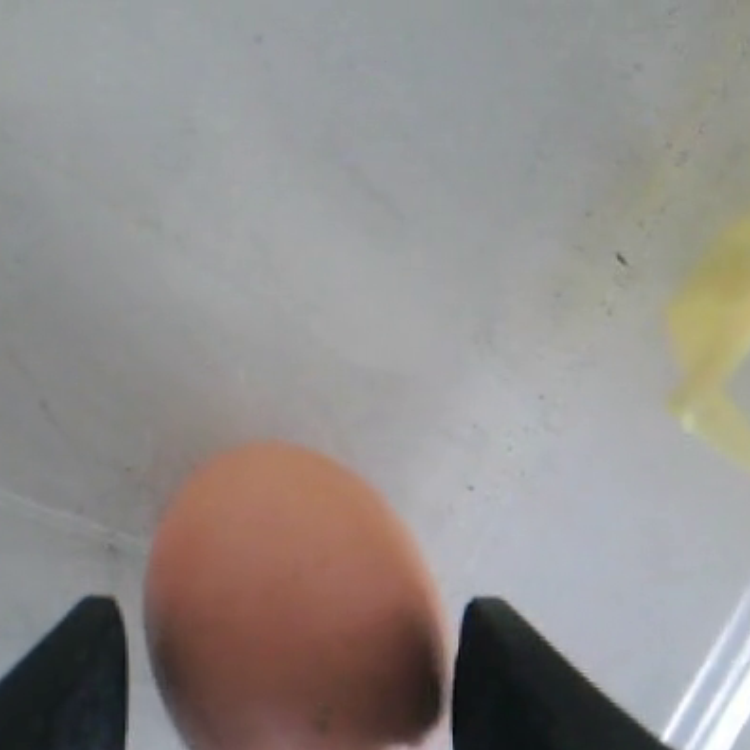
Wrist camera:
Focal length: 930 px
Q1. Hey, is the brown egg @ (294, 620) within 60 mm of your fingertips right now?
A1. yep

